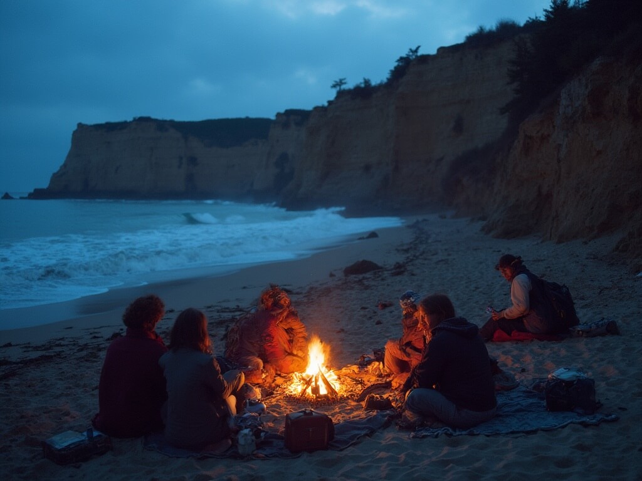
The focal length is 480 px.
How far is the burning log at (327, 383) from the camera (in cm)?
464.8
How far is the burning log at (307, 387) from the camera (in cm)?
469.9
